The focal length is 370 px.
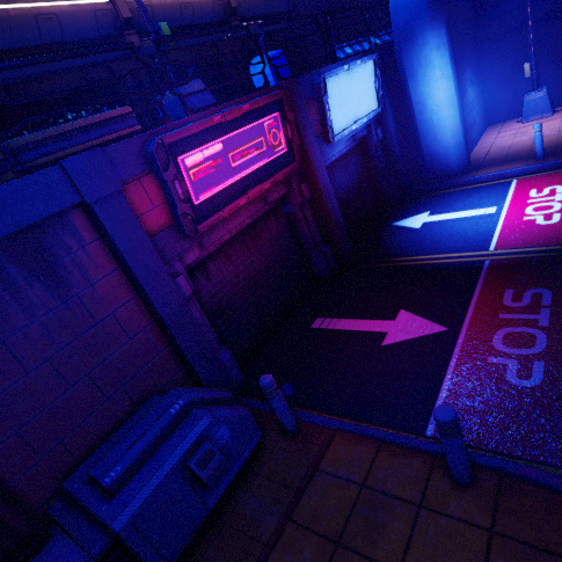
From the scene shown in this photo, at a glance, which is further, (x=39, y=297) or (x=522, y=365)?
(x=522, y=365)

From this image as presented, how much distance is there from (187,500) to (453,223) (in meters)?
9.21

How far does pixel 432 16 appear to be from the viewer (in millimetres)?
10958

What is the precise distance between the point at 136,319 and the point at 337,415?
3.50 m

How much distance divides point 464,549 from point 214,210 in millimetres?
5726

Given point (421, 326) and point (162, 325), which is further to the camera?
point (421, 326)

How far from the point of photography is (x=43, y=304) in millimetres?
4841

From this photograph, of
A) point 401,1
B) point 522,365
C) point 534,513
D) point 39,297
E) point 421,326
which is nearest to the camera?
point 534,513

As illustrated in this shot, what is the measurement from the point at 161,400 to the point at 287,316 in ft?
14.8

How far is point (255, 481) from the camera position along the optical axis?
16.8 feet

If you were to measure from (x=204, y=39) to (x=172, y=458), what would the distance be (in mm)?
14628

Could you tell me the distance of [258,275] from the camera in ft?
28.7

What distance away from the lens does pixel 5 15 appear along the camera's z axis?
28.9ft

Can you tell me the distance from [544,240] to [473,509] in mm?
6265

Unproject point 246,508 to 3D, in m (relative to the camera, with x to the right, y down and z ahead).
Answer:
(-0.45, 2.98, 4.83)

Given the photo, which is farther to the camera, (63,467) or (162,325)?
(162,325)

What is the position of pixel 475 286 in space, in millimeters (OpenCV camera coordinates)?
(3882, 119, 7318)

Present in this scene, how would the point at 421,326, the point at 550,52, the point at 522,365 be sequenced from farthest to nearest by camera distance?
the point at 550,52 > the point at 421,326 > the point at 522,365

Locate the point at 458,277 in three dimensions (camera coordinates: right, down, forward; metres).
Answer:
(3.78, -0.07, 7.82)

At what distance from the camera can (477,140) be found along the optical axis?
1523cm

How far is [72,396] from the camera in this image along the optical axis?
506 centimetres

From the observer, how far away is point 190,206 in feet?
20.1

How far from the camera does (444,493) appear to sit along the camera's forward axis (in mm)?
4032
